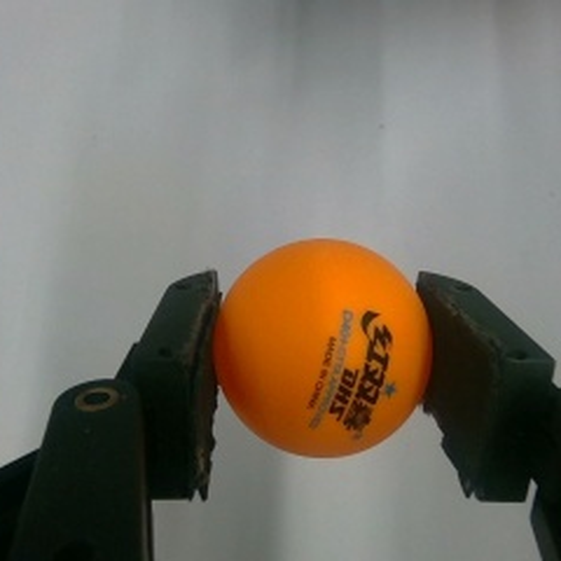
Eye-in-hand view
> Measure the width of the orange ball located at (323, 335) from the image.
Best guess: 0.034 metres.
